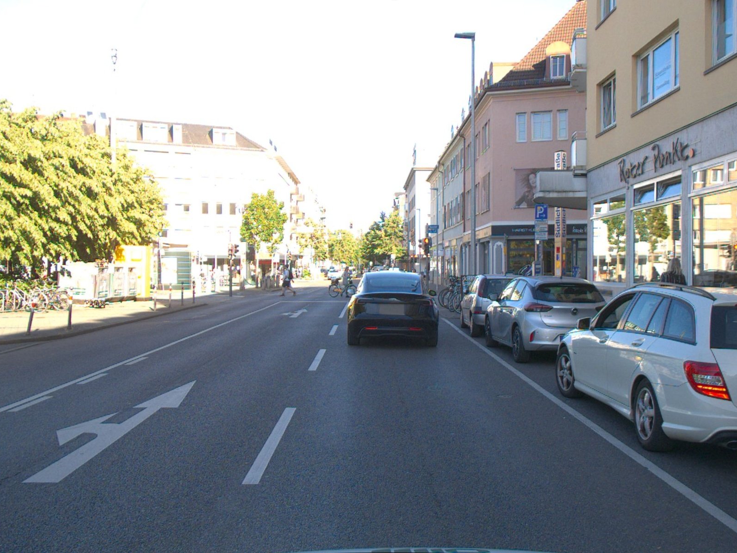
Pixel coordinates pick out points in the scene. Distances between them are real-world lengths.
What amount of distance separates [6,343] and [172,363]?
20.9 feet

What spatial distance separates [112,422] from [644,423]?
5168mm

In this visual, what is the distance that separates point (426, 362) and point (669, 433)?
21.2 feet

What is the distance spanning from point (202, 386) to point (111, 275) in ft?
73.3

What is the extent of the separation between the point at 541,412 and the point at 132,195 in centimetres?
2892

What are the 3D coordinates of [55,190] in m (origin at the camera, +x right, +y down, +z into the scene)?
(-11.48, -3.03, 27.65)

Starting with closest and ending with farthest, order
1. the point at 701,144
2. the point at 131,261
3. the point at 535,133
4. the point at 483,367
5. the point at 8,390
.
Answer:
the point at 8,390, the point at 483,367, the point at 701,144, the point at 131,261, the point at 535,133

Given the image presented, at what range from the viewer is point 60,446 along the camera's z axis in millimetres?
6510

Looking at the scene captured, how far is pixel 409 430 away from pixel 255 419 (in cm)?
164

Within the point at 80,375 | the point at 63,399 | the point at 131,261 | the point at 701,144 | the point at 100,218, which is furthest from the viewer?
the point at 131,261

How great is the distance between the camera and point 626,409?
726cm

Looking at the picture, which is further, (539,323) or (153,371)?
(539,323)

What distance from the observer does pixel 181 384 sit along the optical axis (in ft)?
32.5

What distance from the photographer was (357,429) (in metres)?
7.32

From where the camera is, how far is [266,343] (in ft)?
50.5

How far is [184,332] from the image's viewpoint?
1848 cm

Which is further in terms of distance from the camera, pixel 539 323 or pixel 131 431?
pixel 539 323

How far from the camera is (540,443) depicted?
6828mm

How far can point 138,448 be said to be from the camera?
21.3 ft

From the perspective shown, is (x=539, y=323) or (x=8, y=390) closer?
(x=8, y=390)

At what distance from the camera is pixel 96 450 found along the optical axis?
6.39 m

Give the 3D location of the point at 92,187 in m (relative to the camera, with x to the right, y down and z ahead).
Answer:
(-10.89, -3.34, 29.69)

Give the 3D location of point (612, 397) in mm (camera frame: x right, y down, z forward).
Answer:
(2546, 1209, 7696)
